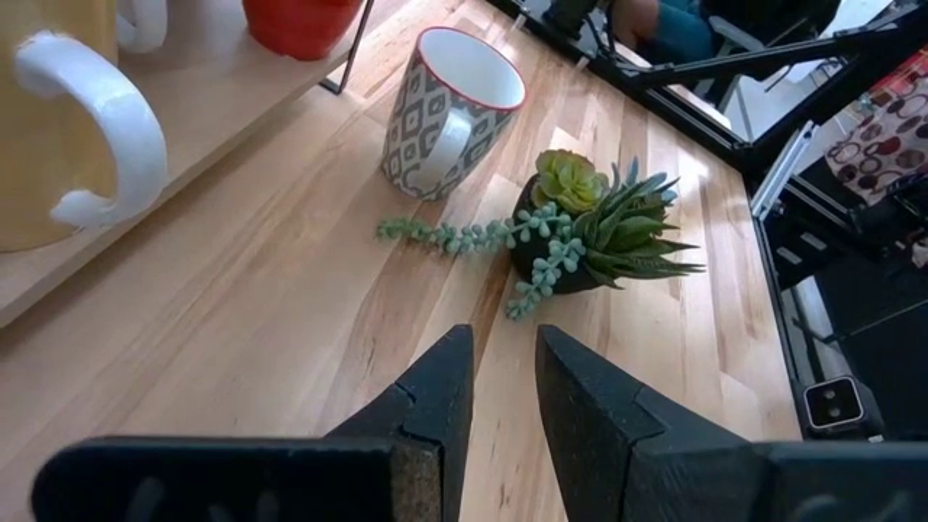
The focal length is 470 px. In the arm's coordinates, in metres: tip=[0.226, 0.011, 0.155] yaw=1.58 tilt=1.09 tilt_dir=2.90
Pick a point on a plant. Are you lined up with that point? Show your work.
Plant: pixel (572, 186)
Where the gripper would land if lowered straight down: (341, 505)
Offset right in the image ~ 0.116 m
Offset up in the image ~ 0.208 m
Image right, in the arm's axes = (cos(yaw), sin(yaw)) = (cos(1.58), sin(1.58)) = (-0.009, 1.000)
Image up, in the arm's axes = (-sin(yaw), cos(yaw)) = (-1.000, -0.009)
Move = offset right * image right + offset up * image up = 0.116 * (-0.009, 1.000) + 0.208 * (-1.000, -0.009) = (-0.209, 0.114) m
Target = tip + move = (0.226, 0.011) + (-0.209, 0.114) = (0.017, 0.125) m
Length of the move = sqrt((-0.209)**2 + 0.114**2) = 0.238 m
Lined up (within 0.02 m)? 0.238 >= 0.02, so no
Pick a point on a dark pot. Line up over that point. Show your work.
Dark pot: pixel (577, 282)
Where the gripper would land if lowered straight down: (341, 505)
Offset right in the image ~ 0.134 m
Offset up in the image ~ 0.149 m
Image right, in the arm's axes = (cos(yaw), sin(yaw)) = (cos(1.58), sin(1.58)) = (-0.009, 1.000)
Image up, in the arm's axes = (-sin(yaw), cos(yaw)) = (-1.000, -0.009)
Move = offset right * image right + offset up * image up = 0.134 * (-0.009, 1.000) + 0.149 * (-1.000, -0.009) = (-0.150, 0.133) m
Target = tip + move = (0.226, 0.011) + (-0.150, 0.133) = (0.076, 0.144) m
Length of the move = sqrt((-0.150)**2 + 0.133**2) = 0.200 m
Lined up to begin with (within 0.02 m)? 0.200 >= 0.02, so no
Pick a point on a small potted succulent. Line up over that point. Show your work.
Small potted succulent: pixel (585, 226)
Where the gripper would land if lowered straight down: (341, 505)
Offset right in the image ~ 0.121 m
Offset up in the image ~ 0.169 m
Image right, in the arm's axes = (cos(yaw), sin(yaw)) = (cos(1.58), sin(1.58)) = (-0.009, 1.000)
Image up, in the arm's axes = (-sin(yaw), cos(yaw)) = (-1.000, -0.009)
Move = offset right * image right + offset up * image up = 0.121 * (-0.009, 1.000) + 0.169 * (-1.000, -0.009) = (-0.170, 0.119) m
Target = tip + move = (0.226, 0.011) + (-0.170, 0.119) = (0.056, 0.130) m
Length of the move = sqrt((-0.170)**2 + 0.119**2) = 0.208 m
Lined up to begin with (within 0.02 m)? 0.208 >= 0.02, so no
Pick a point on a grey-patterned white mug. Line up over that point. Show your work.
Grey-patterned white mug: pixel (456, 128)
Where the gripper would land if lowered straight down: (341, 505)
Offset right in the image ~ 0.017 m
Offset up in the image ~ 0.197 m
Image right, in the arm's axes = (cos(yaw), sin(yaw)) = (cos(1.58), sin(1.58)) = (-0.009, 1.000)
Image up, in the arm's axes = (-sin(yaw), cos(yaw)) = (-1.000, -0.009)
Move = offset right * image right + offset up * image up = 0.017 * (-0.009, 1.000) + 0.197 * (-1.000, -0.009) = (-0.197, 0.015) m
Target = tip + move = (0.226, 0.011) + (-0.197, 0.015) = (0.029, 0.026) m
Length of the move = sqrt((-0.197)**2 + 0.015**2) = 0.198 m
Lined up to begin with (within 0.02 m)? 0.198 >= 0.02, so no
